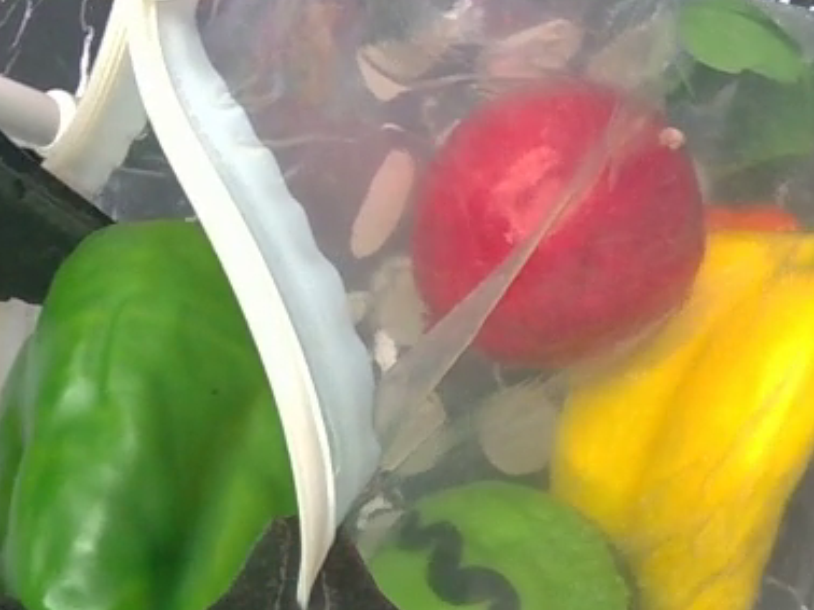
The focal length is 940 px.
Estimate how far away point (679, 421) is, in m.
0.249
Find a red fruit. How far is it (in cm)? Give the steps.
Pixel: (565, 149)
Opposite edges: (502, 98), (603, 345)
Size in pixels = sqrt((603 - 502)^2 + (345 - 98)^2) = 267 px
True size ≈ 6.7 cm
Distance = focal length * true size / size in pixels = 940 * 6.7 / 267 = 23.6 cm
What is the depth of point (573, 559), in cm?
23.6
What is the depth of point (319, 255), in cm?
12.4
